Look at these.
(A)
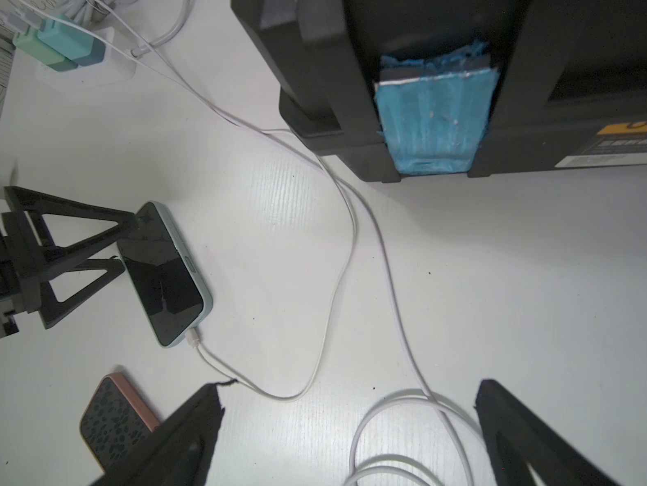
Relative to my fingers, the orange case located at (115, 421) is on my left.
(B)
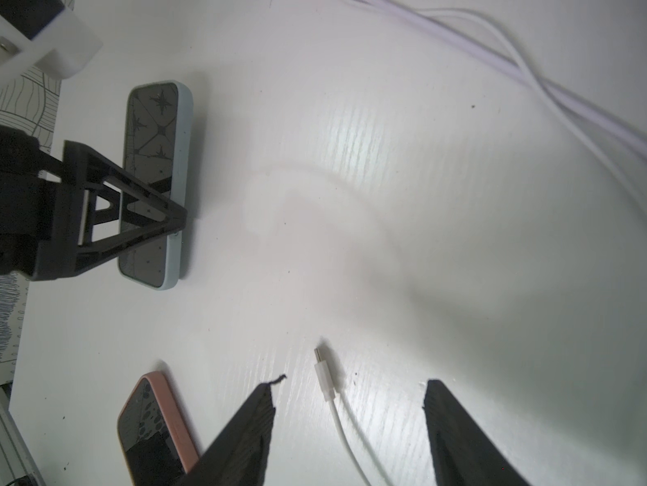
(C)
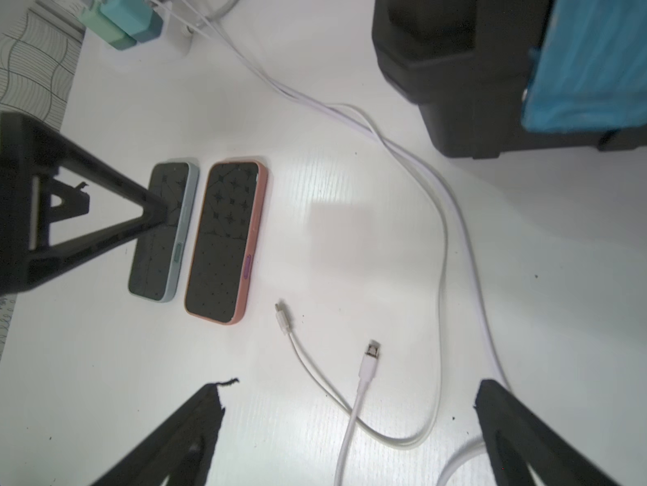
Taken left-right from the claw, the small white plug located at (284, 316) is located 6 cm to the left.
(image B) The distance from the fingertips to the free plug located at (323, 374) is 6 cm.
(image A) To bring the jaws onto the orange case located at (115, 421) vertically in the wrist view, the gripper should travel 20 cm down.
